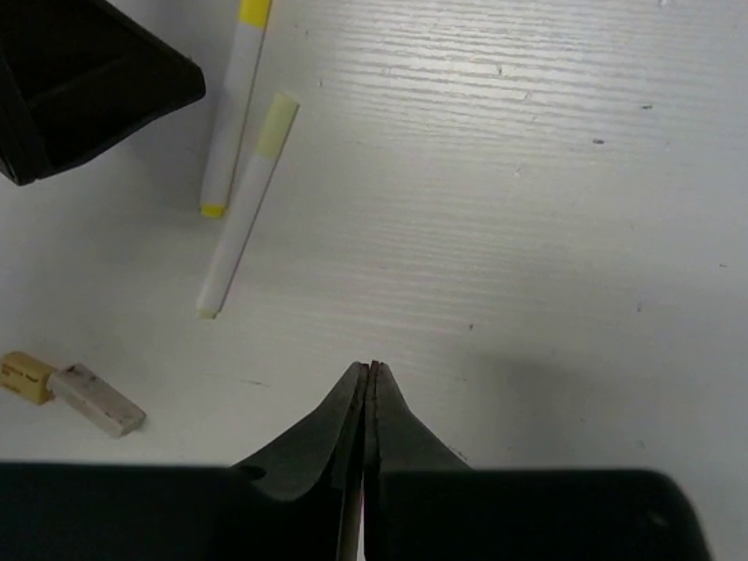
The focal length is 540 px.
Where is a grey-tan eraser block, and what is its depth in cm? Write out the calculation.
Pixel: (72, 384)
Opposite edges: (57, 371), (136, 428)
Span in the image = √((136 − 57)² + (428 − 371)²) = 97 px
Physical span ≈ 5.7 cm
Depth = focal length × physical span ÷ span in the image = 540 × 5.7 ÷ 97 = 31.7 cm
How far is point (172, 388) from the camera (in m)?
0.31
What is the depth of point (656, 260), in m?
0.23
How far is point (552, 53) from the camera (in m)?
0.22
